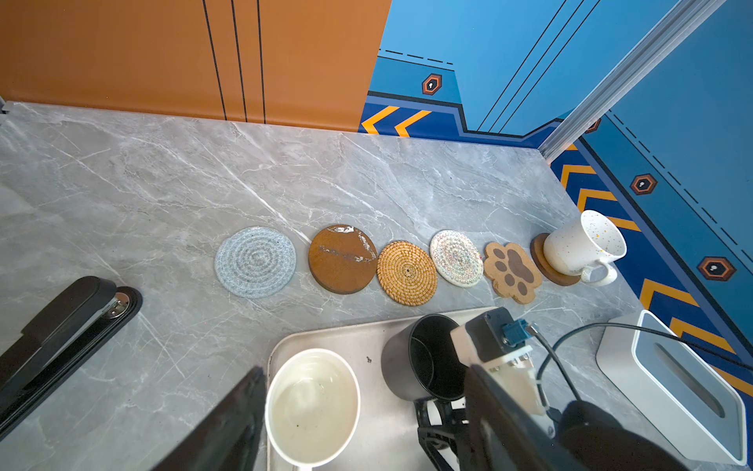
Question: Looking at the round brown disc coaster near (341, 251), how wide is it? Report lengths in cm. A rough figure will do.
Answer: approx. 11 cm

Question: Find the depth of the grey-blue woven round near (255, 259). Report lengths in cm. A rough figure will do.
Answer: approx. 38 cm

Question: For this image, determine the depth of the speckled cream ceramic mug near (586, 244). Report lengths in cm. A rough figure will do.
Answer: approx. 45 cm

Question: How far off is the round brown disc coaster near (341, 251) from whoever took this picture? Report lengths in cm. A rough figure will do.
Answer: approx. 42 cm

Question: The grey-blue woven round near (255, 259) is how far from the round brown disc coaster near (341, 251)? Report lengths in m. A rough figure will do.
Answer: approx. 0.13 m

